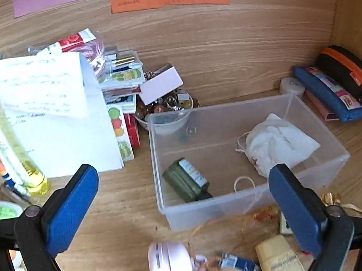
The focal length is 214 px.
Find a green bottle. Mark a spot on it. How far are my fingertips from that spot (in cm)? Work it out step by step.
Where the fingertips would meet: at (183, 162), depth ≈ 13.1 cm
Green bottle: at (186, 179), depth ≈ 25.7 cm
Ahead = object depth - fingertip depth = 25.7 - 13.1 = 12.6 cm
Right of the fingertips ≈ 0.3 cm
Down from the fingertips ≈ 5.5 cm
Distance = sqrt(ahead^2 + right^2 + down^2) = sqrt(12.6^2 + 0.3^2 + 5.5^2) = 13.8 cm
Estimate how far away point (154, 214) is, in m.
0.26
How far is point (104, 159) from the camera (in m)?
0.32
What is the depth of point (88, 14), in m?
0.31
